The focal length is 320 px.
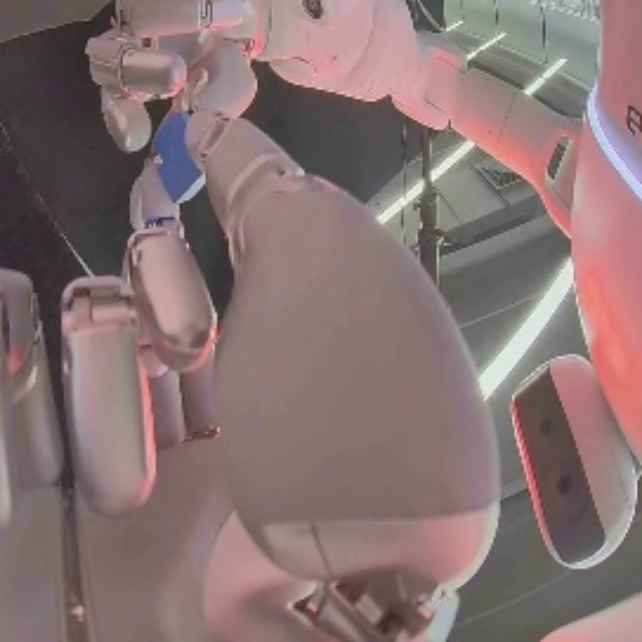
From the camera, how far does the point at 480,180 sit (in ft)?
10.396

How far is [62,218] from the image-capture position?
26.08 inches

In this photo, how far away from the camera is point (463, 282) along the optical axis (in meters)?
2.845

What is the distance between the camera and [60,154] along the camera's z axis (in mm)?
593

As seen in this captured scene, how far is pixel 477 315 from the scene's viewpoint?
2.703 metres

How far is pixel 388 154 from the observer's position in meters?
1.327

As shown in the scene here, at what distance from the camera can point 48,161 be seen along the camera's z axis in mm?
581

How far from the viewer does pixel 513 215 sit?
2.802 meters

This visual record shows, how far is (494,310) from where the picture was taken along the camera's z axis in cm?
266.2
